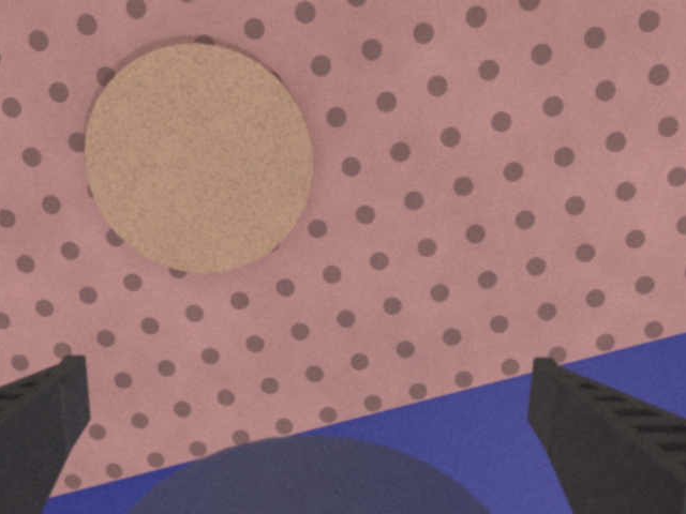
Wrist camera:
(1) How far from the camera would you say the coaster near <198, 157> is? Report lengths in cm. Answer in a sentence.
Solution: In camera coordinates, the coaster near <198, 157> has a depth of 30.0cm.
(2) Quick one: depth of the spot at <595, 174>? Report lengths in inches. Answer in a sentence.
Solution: Relative to the camera, the spot at <595, 174> sits at a depth of 11.9in.
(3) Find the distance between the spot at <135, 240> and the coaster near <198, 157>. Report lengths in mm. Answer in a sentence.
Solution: From the spot at <135, 240> to the coaster near <198, 157> it is 47mm.
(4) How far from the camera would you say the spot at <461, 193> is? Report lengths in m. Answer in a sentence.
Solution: The range from the camera to the spot at <461, 193> is 0.306m.
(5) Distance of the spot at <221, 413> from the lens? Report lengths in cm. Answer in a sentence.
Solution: In this image, the depth of the spot at <221, 413> is roughly 33.6cm.
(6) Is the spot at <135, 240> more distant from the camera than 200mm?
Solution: Yes.
